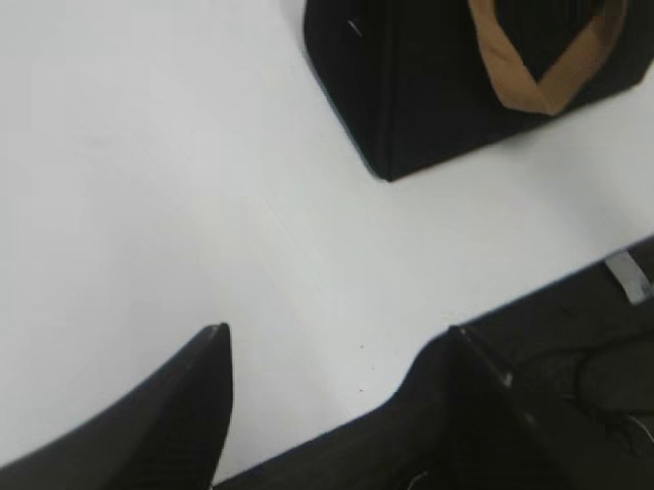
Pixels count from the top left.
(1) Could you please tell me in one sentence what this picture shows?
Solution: A smooth white surface with a black object bearing a tan strap-like loop at the top, and dark gripper fingers reaching in from the bottom edge.
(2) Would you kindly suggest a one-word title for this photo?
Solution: Tabletop
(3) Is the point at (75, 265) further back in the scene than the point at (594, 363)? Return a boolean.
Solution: false
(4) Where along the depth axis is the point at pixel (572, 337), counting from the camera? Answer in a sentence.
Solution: It's roughly 105.0 cm from the lens.
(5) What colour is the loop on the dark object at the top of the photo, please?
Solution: Tan or light brown
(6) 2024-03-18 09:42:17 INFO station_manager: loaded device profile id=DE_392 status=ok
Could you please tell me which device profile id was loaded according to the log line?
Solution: DE_392
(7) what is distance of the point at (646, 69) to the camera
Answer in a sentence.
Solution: I'd say 40.8 cm.
